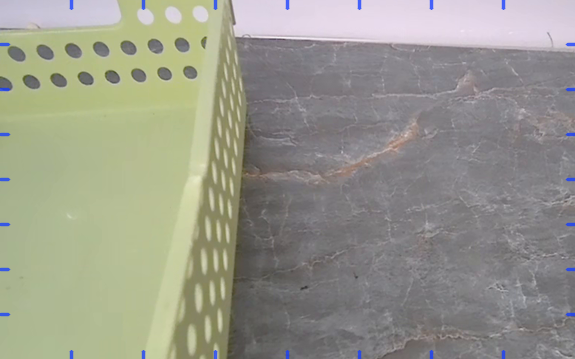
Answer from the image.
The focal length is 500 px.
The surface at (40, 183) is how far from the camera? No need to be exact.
31 cm
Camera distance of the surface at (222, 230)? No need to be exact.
20 cm
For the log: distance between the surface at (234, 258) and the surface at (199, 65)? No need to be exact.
13 cm
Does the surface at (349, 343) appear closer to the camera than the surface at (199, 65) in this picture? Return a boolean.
true
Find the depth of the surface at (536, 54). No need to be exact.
36 cm
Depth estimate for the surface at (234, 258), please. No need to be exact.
25 cm
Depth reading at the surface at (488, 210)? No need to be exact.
25 cm
